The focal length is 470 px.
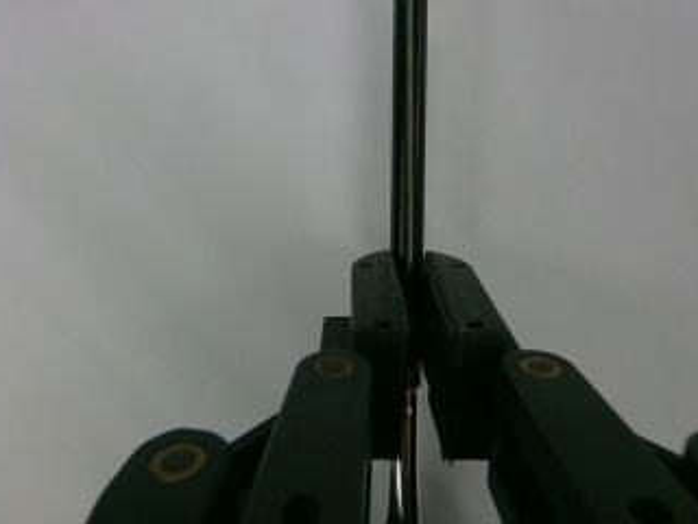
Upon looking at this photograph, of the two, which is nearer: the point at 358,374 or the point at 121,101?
the point at 358,374

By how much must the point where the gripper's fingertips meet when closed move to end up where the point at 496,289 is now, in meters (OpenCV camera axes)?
(0.027, -0.001, 0.014)

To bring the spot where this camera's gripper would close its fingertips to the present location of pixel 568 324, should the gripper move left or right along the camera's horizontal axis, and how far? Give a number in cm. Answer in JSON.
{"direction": "right", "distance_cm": 4.6}

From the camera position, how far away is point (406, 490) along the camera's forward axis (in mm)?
90

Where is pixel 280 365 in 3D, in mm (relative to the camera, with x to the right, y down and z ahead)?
(-18, 28, 128)

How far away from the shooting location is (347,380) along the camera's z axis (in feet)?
0.22

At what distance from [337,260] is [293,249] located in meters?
0.01

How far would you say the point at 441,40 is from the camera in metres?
0.13

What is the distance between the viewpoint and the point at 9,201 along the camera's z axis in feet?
0.43

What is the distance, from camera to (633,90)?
4.87 inches

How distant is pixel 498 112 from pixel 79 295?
0.406 feet

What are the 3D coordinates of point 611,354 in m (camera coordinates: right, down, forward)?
(0.071, 0.025, 0.125)

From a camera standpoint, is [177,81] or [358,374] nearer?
[358,374]

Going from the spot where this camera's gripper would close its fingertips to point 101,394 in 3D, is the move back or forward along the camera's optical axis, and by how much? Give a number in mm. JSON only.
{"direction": "forward", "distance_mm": 19}

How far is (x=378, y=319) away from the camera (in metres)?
0.08

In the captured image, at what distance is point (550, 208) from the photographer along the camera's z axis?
125 millimetres

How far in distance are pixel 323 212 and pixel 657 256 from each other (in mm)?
90

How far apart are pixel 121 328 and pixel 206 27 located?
8.5cm

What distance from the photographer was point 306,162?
0.13m

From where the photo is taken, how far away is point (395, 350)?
0.247 ft

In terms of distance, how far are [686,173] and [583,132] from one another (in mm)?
30

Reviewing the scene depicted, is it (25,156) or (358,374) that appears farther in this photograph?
(25,156)

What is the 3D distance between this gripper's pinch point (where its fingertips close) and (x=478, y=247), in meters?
0.03

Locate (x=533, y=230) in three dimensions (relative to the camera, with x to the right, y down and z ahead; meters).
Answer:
(0.050, -0.008, 0.125)

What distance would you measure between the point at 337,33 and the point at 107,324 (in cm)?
10.0
